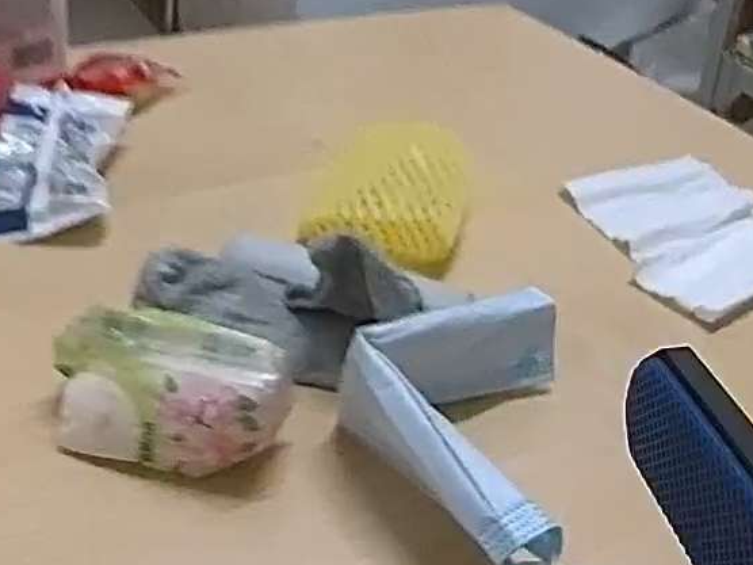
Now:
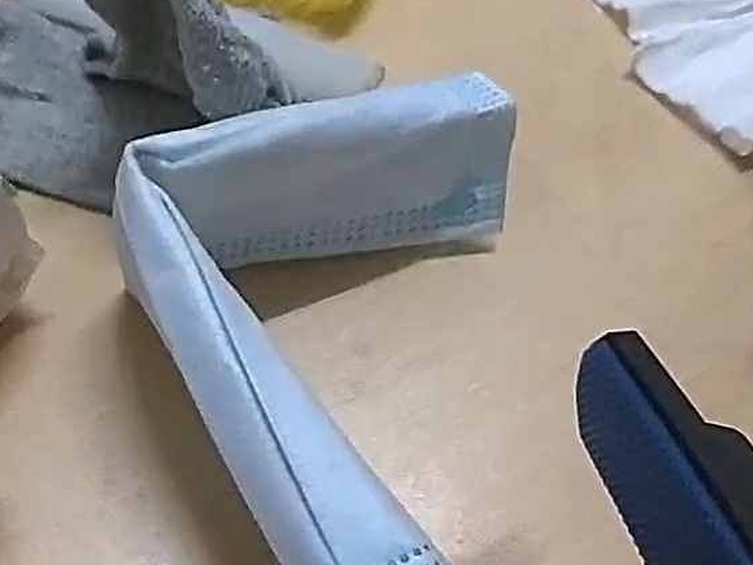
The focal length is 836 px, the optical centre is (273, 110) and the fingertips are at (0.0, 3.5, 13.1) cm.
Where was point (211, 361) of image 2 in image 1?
[418, 427]
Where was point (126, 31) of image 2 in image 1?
[331, 275]
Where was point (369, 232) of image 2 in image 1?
[480, 383]
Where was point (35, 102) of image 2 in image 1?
[260, 325]
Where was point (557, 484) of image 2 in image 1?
[601, 509]
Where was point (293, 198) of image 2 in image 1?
[440, 362]
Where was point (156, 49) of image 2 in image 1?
[343, 288]
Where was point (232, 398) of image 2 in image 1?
[430, 443]
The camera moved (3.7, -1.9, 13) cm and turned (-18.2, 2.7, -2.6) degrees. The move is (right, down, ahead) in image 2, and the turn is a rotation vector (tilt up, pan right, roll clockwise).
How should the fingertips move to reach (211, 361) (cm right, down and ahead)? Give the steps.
Match in image 1: (418, 427)
Lens distortion: too large to triangulate
Depth ≈ 11.7 cm
Right of the camera = (x - centre x) · depth / focal length = (211 - 273) · 11.7 / 836 = -0.9 cm
Down from the camera = (y - centre y) · depth / focal length = (361 - 110) · 11.7 / 836 = 3.5 cm
Offset = (right, down, depth) - fingertips = (-0.9, 3.5, 11.7) - (0.0, 3.5, 13.1) = (-0.9, 0.0, -1.4) cm
If I closed now, would that point be between the fingertips? yes
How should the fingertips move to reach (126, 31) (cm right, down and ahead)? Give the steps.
Match in image 1: (331, 275)
Lens distortion: small
Corrected for the turn = (331, 275) rotated by (18.2, -2.7, 2.6) degrees = (289, 8)
Disparity in x = 289 - 126 = 163 px
Pixels from centre = 289 - 273 = 16 px
Depth = (focal length · move right - pixels from centre · move ahead) / disparity = (836 · 3.7 - 16 · 13) / 163 = (3093.2 - 208) / 163 = 2885.2 / 163 = 17.7 cm
Right of the camera = (x - centre x) · depth / focal length = (126 - 273) · 17.7 / 836 = -3.1 cm
Down from the camera = (y - centre y) · depth / focal length = (31 - 110) · 17.7 / 836 = -1.7 cm
Offset = (right, down, depth) - fingertips = (-3.1, -1.7, 17.7) - (0.0, 3.5, 13.1) = (-3.1, -5.2, 4.6) cm
If I closed now, would that point be between the fingertips? no
